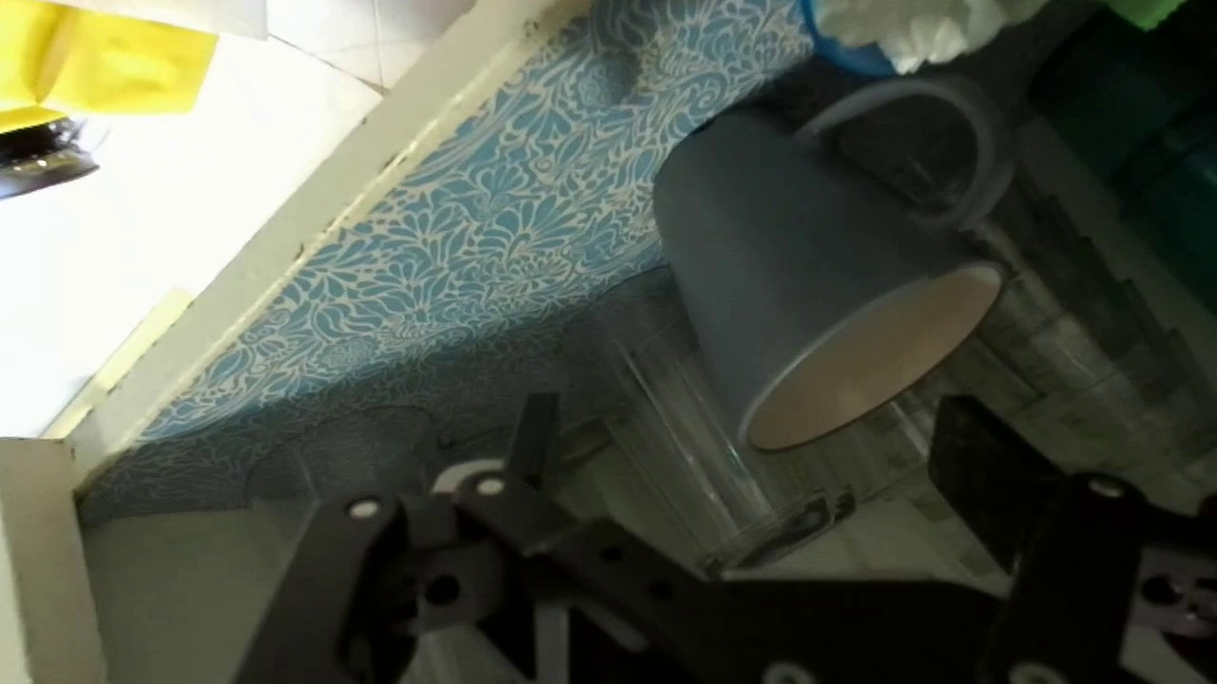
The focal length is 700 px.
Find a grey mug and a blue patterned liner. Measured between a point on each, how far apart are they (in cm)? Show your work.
Grey mug: at (789, 256), depth ~ 20.3 cm
Blue patterned liner: at (494, 228), depth ~ 24.1 cm
Offset across the image ~ 9.4 cm
Depth offset = 24.1 - 20.3 = 3.8 cm
Total distance = sqrt(offset across the image**2 + depth offset**2) = sqrt(9.4**2 + 3.8**2) = 10.1 cm
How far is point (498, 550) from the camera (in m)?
0.11
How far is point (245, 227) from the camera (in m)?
0.66
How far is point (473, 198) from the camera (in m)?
0.22
